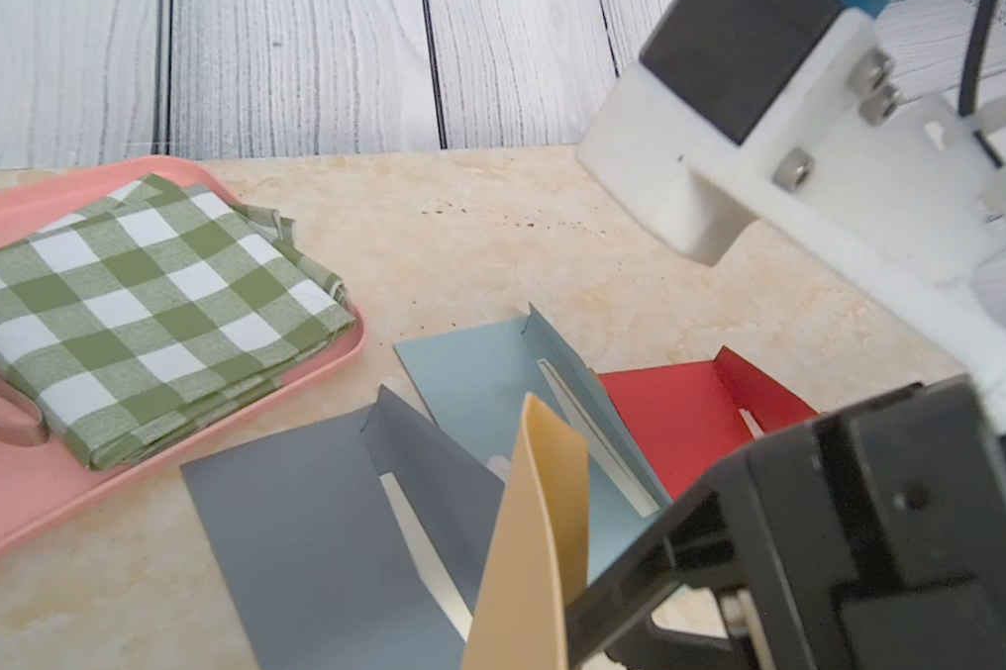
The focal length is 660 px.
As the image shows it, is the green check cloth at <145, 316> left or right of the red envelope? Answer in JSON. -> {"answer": "left"}
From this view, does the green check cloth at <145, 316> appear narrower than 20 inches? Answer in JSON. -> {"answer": true}
